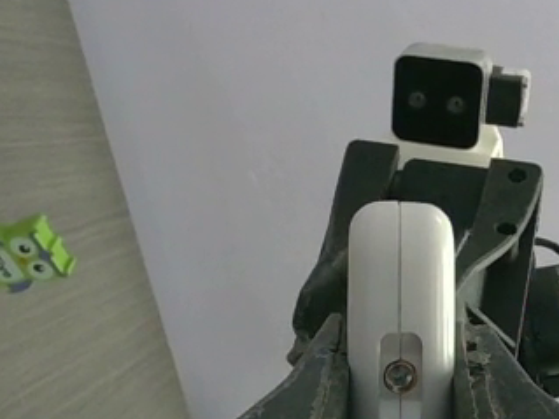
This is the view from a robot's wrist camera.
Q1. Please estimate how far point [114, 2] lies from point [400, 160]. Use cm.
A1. approx. 63.3cm

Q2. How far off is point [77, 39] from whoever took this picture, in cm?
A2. approx. 86.5cm

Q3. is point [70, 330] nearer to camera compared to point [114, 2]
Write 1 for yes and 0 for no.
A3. 1

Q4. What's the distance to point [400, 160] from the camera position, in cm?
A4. approx. 34.3cm

